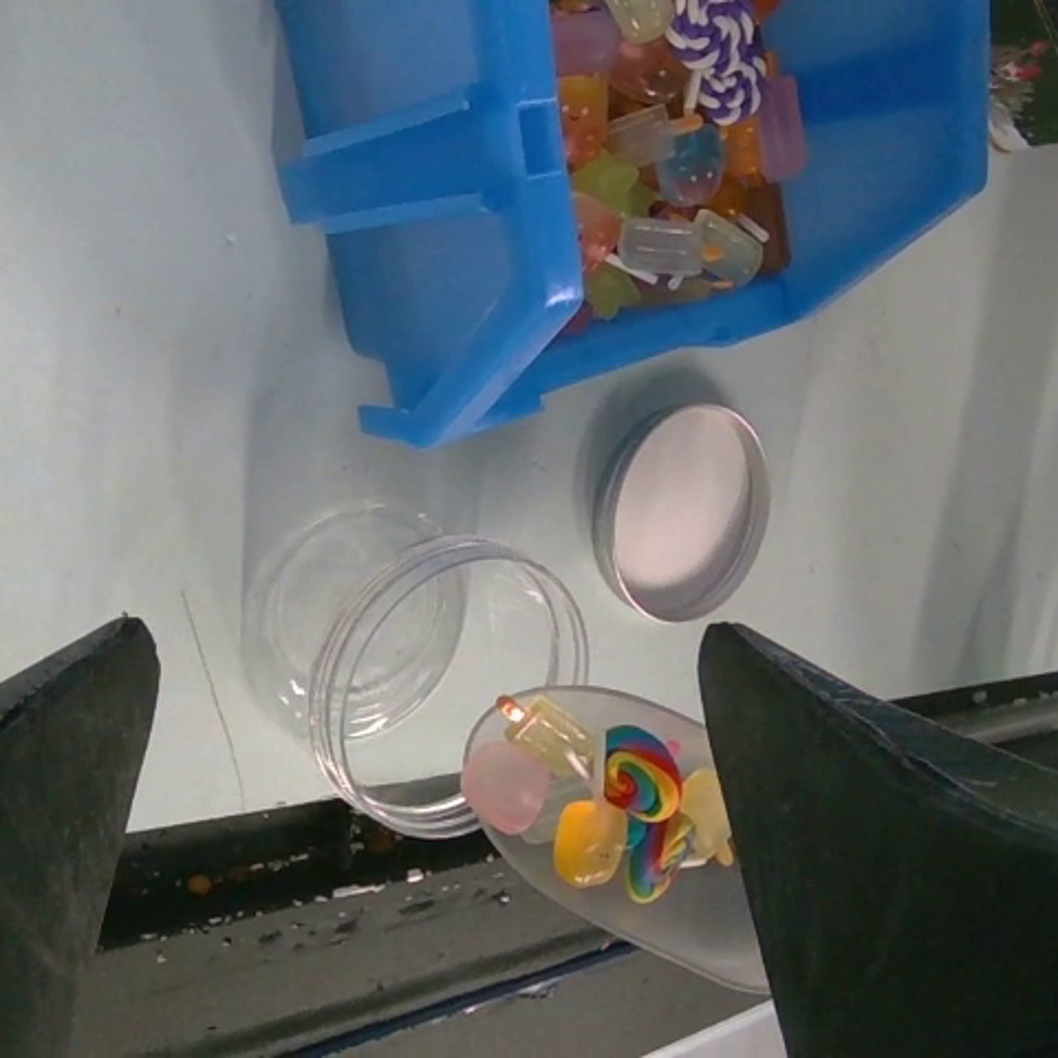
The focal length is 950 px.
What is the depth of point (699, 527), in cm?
37.8
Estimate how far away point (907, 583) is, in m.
0.471
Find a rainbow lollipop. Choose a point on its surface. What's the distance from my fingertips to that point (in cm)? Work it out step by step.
Where the fingertips would meet: pixel (418, 644), depth ≈ 14.9 cm
Rainbow lollipop: pixel (638, 761), depth ≈ 23.6 cm
Forward = object depth - fingertip depth = 23.6 - 14.9 = 8.7 cm
Right of the fingertips ≈ 5.3 cm
Down from the fingertips ≈ 4.0 cm
Total distance = √(forward² + right² + down²) = √(8.7² + 5.3² + 4.0²) = 10.9 cm
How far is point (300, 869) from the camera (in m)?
0.322
